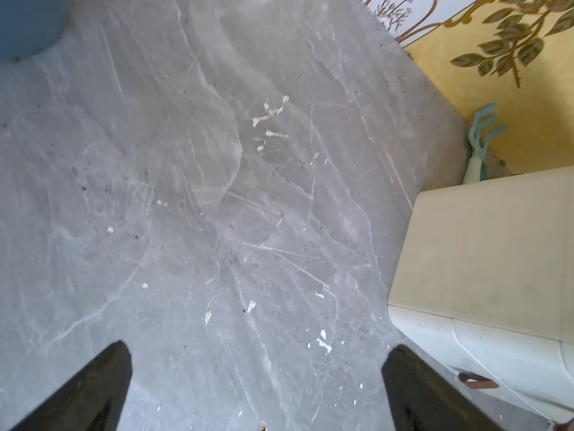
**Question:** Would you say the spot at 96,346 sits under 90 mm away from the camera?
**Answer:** No.

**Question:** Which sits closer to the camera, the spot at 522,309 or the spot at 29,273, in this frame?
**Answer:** The spot at 29,273.

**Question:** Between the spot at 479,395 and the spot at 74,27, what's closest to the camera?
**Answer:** The spot at 74,27.

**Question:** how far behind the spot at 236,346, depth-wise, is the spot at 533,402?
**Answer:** 98 mm.

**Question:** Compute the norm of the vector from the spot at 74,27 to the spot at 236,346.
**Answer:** 287 mm.

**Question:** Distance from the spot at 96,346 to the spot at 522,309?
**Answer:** 350 mm.

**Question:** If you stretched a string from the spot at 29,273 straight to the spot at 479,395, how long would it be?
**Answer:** 600 mm.

